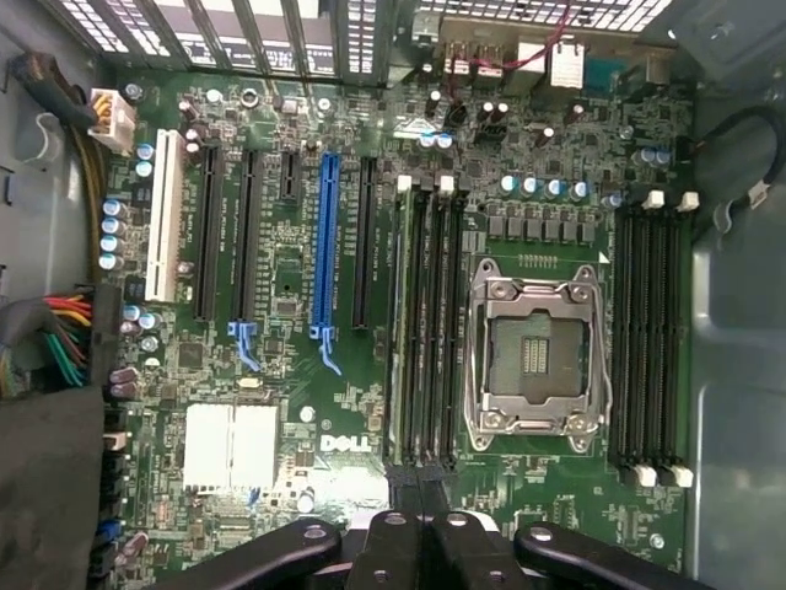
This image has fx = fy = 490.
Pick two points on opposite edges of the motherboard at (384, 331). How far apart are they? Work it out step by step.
True size ≈ 30.5 cm
Edges: (123, 329), (688, 335)
Apparent size = √((688 − 123)² + (335 − 329)²) = 565 px
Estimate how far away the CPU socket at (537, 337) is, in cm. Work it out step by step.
True size ≈ 8.4 cm
Edges: (536, 434), (538, 279)
Apparent size = √((538 − 536)² + (434 − 279)²) = 155 px
Depth = focal length × true size / apparent size = 490 × 8.4 / 155 = 26.6 cm
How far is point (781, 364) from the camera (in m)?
0.220
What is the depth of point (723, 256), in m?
0.260
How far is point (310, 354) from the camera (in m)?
0.258
